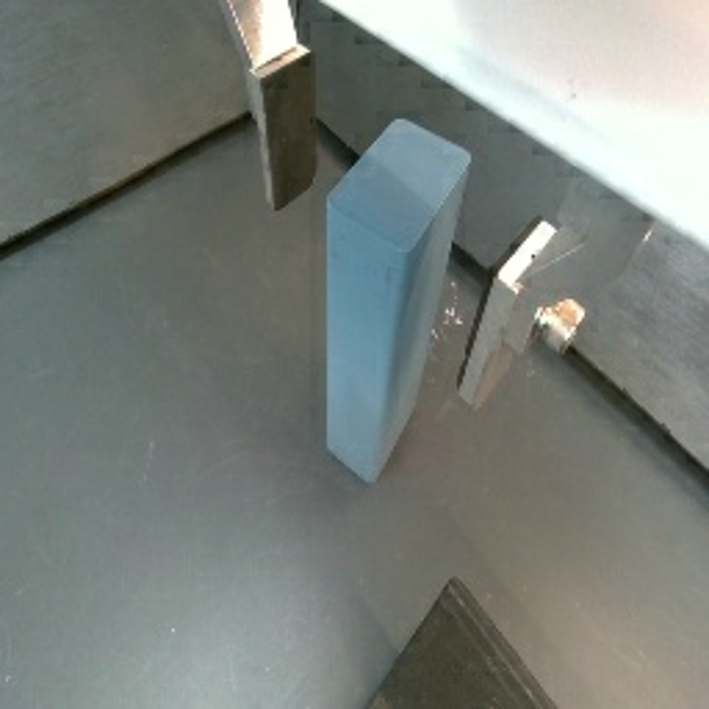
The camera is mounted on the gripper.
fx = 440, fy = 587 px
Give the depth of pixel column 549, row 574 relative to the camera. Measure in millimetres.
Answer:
171 mm
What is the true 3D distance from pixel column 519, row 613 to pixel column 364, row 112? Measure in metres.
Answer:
0.233 m
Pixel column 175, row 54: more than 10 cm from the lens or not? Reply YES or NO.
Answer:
YES
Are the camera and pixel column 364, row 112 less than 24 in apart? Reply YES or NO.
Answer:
YES
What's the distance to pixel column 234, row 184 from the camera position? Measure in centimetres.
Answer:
27.6 cm
